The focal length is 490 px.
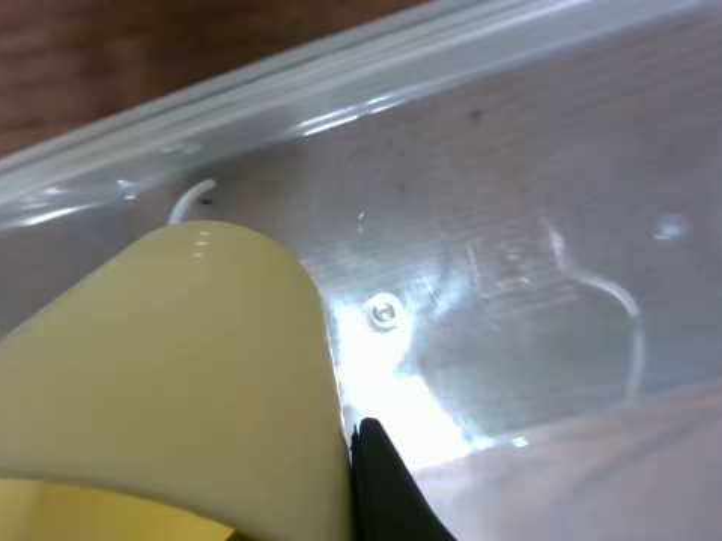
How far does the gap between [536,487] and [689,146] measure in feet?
0.536

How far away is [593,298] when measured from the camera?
0.207 m

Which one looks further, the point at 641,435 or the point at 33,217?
the point at 641,435

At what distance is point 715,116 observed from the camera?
18.7 cm

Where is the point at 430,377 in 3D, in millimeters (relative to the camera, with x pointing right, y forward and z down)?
(30, 214, 47)

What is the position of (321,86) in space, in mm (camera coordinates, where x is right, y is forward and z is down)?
(-14, 175, -66)

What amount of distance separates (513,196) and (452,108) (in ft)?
0.135

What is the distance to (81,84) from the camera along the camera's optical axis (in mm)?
171

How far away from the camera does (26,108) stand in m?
0.172

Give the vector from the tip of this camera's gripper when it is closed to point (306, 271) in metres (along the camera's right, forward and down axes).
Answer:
(-0.016, 0.098, -0.034)

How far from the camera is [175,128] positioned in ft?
0.578

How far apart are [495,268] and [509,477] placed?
0.346 ft

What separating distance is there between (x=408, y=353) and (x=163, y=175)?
4.82 inches

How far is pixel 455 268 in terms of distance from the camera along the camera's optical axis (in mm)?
199

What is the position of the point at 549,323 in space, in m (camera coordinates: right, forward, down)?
(0.079, 0.209, 0.022)

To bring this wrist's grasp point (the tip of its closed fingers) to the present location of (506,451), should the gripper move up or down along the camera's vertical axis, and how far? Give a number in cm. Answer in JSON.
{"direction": "down", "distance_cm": 5.0}

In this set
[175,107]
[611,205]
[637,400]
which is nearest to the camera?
[175,107]

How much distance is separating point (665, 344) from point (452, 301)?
0.097 m

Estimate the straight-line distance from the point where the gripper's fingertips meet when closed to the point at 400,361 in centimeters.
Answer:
11.8

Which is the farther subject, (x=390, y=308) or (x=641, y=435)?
(x=641, y=435)

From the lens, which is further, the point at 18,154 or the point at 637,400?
the point at 637,400

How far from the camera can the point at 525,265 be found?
0.201 meters

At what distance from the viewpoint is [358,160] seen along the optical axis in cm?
18.4

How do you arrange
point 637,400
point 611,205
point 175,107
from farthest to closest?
point 637,400
point 611,205
point 175,107

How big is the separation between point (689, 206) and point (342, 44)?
0.487 feet

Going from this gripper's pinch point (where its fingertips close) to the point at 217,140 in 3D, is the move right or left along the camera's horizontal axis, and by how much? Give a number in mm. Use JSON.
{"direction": "left", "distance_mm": 47}

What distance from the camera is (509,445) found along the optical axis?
228mm
